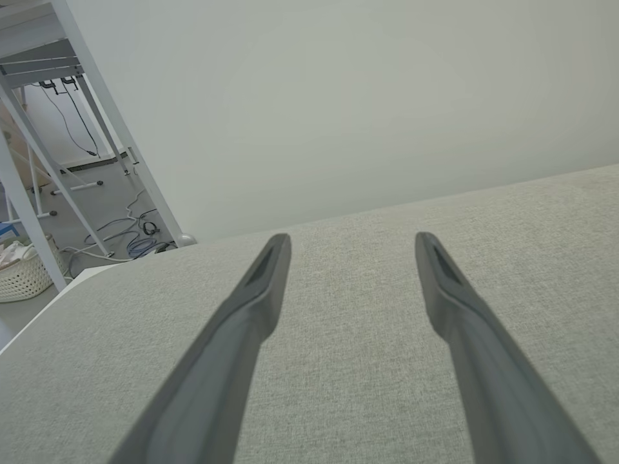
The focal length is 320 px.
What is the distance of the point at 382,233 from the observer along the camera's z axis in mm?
349

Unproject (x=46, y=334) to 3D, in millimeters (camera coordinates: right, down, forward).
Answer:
(-285, 111, 362)

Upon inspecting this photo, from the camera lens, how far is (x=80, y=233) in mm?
1649

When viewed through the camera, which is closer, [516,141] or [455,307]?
[455,307]

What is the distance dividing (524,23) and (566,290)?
0.46 meters

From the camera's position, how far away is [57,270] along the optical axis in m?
1.06

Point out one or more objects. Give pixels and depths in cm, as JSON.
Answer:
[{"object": "pale wall panel", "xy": [380, 96], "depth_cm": 52.9}, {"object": "white basket", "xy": [6, 276], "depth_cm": 114.8}]

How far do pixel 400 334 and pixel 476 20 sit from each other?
499mm

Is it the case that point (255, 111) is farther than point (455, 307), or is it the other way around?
point (255, 111)

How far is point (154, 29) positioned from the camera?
1.694 ft

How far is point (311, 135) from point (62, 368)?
1.560ft

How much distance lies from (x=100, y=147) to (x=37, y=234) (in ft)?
6.43

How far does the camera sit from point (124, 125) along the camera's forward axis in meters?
0.62

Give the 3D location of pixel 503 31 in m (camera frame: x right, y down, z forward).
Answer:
(0.306, -0.317, 0.450)

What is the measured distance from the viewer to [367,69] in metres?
0.51

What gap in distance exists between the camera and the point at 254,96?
0.56 metres

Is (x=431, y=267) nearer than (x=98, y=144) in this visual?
Yes

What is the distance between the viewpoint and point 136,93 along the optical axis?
583 mm
